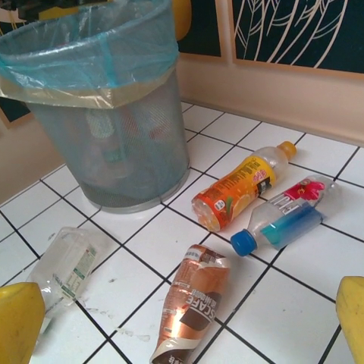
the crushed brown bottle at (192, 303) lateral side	right
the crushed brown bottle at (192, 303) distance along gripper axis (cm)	16.1
